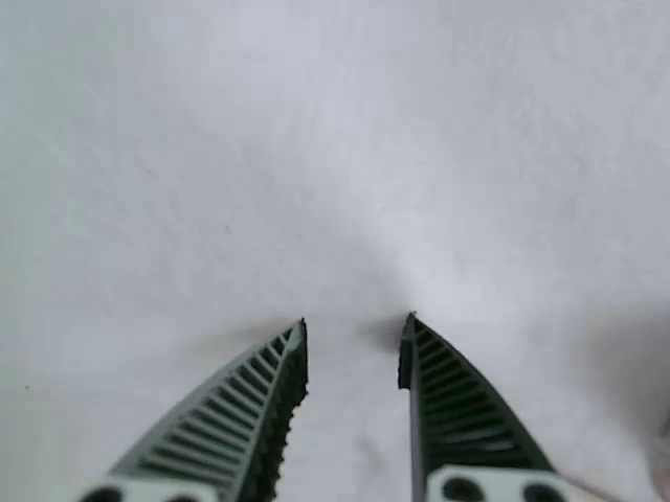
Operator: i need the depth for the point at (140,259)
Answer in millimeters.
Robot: 125
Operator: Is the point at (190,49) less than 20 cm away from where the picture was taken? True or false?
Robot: true
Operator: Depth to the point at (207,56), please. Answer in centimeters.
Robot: 11.6
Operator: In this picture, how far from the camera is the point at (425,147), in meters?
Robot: 0.118
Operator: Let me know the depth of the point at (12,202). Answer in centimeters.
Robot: 12.4
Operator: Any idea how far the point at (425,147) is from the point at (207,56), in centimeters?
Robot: 5.8
